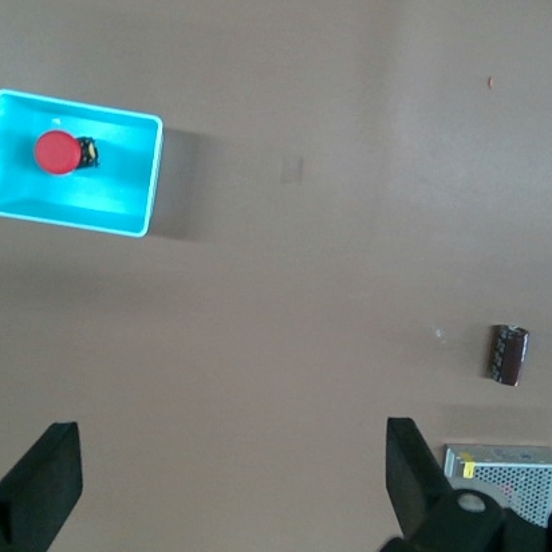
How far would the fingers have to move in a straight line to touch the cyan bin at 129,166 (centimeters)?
41.4 centimeters.

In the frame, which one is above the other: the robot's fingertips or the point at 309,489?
The robot's fingertips.

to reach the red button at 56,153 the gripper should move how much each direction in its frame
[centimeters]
Left 17.6 centimeters / up 10.9 centimeters / forward 29.9 centimeters.

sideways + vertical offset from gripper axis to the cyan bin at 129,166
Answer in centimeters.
Left 13.4 centimeters / up 10.1 centimeters.

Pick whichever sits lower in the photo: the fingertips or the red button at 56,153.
The fingertips.

